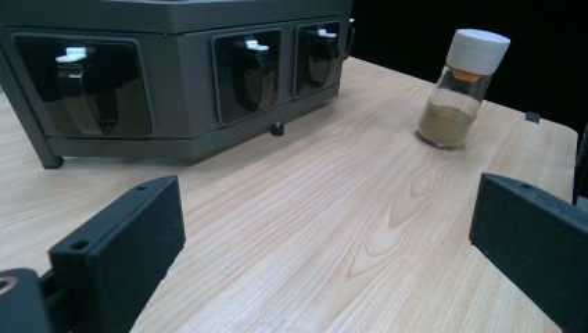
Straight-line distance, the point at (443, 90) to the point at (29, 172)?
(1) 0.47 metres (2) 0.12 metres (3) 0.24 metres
1
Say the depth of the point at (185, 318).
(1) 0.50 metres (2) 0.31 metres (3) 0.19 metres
3
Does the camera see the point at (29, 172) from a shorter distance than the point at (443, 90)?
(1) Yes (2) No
1
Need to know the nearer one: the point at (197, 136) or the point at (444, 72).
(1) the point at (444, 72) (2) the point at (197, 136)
2
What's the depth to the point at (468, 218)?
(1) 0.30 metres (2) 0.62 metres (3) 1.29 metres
1
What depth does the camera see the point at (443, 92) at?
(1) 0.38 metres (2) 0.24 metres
1
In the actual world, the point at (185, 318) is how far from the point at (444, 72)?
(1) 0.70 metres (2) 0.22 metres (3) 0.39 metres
3
